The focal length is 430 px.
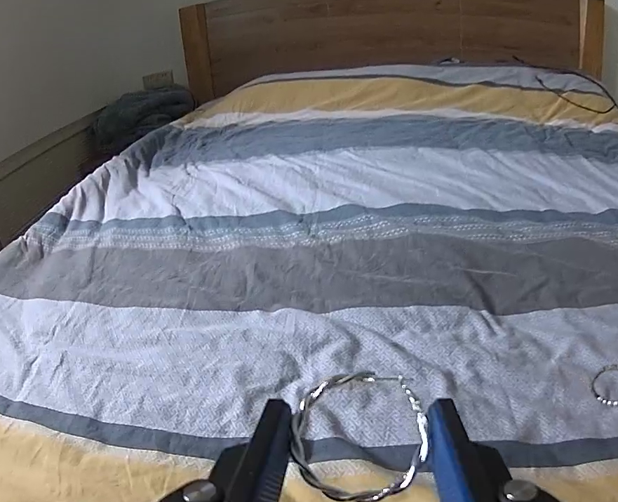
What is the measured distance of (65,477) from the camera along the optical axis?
0.30 meters

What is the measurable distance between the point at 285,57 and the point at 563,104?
1.13 metres

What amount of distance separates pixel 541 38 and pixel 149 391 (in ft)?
6.22

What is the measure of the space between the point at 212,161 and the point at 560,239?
32.00 inches

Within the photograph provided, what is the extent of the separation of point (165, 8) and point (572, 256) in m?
1.96

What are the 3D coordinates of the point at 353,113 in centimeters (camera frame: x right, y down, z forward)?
(13.0, -43.3, 130.2)

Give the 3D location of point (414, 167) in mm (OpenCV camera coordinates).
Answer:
(208, -170, 834)

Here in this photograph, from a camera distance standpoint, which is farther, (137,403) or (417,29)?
(417,29)

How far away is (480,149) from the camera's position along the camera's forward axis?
0.93 metres

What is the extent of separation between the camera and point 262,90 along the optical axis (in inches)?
57.75

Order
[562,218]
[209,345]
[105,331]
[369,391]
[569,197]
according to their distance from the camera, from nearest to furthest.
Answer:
[369,391], [209,345], [105,331], [562,218], [569,197]

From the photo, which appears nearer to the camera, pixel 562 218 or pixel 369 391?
pixel 369 391

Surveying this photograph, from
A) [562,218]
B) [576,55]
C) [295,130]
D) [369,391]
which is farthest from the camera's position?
[576,55]

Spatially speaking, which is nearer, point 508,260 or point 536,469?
point 536,469

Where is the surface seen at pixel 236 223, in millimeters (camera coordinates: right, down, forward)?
(-118, -45, 696)

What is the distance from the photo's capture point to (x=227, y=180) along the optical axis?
34.69 inches

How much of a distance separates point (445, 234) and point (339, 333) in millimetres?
240

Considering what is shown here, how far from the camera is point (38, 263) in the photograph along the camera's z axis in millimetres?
666

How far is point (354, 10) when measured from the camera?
1592 mm

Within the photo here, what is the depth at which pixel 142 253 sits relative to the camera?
647 mm

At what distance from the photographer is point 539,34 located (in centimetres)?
147.7

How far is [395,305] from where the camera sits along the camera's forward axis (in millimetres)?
459

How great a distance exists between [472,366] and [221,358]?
247 mm
